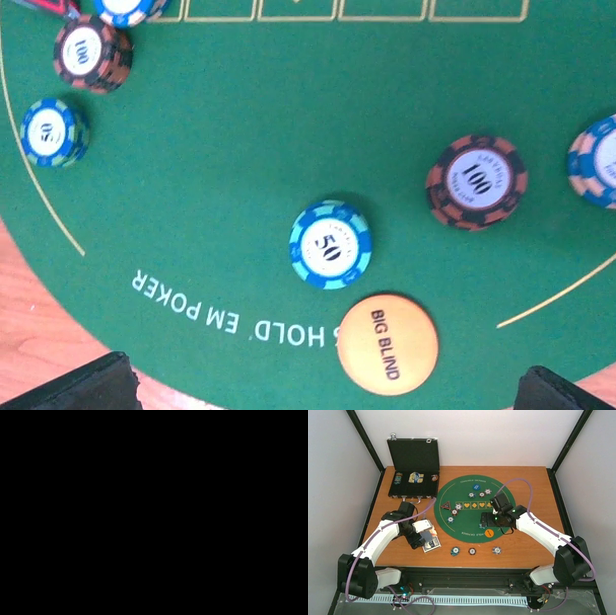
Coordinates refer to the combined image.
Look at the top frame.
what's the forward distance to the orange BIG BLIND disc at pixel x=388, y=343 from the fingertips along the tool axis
82 millimeters
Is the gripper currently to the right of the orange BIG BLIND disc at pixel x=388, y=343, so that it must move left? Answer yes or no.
no
